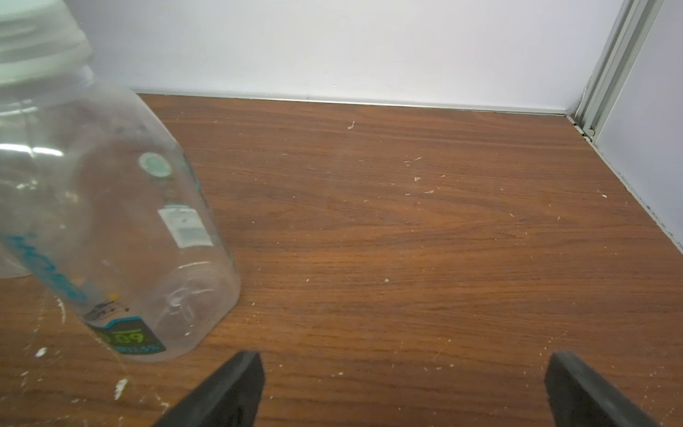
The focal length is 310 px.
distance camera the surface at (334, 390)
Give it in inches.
Roughly 7.2 in.
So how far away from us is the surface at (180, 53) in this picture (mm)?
About 457 mm.
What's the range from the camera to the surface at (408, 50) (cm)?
Maybe 39.1 cm.
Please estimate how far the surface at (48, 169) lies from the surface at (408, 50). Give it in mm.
It comes to 376 mm.
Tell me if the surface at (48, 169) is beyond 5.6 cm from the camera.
yep
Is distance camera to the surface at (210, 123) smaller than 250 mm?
nope
